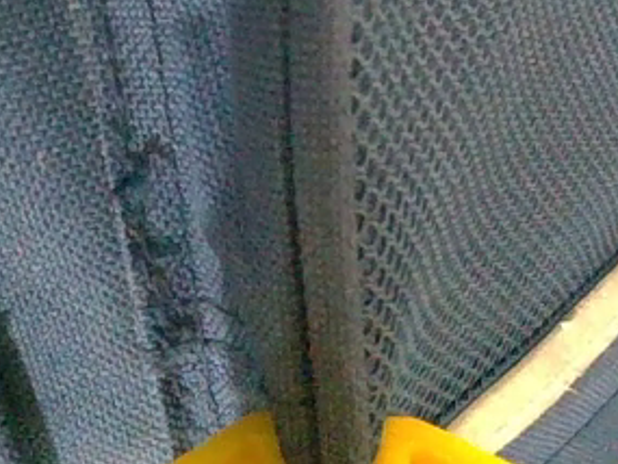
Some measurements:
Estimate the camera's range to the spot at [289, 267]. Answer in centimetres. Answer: Roughly 7.7 centimetres.
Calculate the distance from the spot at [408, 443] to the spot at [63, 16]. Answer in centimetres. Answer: 5.5 centimetres
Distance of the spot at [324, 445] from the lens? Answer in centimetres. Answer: It's 8.3 centimetres away.
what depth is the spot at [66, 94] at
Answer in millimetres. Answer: About 91 millimetres.
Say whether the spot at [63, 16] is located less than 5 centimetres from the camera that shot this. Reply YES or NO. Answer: NO
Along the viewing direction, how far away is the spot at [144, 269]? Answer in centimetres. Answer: It's roughly 9.8 centimetres from the lens.
